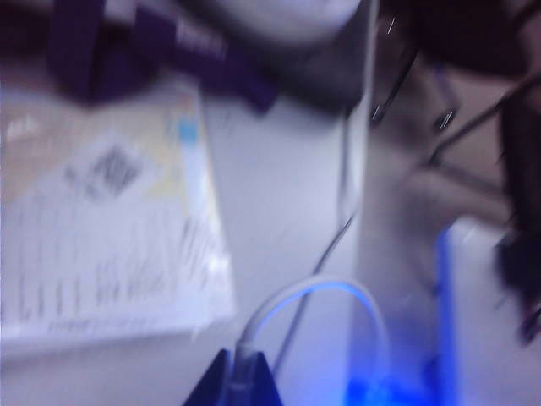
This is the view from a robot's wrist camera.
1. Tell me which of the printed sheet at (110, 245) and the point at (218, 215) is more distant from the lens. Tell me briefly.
The point at (218, 215).
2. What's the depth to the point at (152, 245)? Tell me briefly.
28.5 cm from the camera.
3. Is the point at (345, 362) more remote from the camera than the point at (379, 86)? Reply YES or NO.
NO
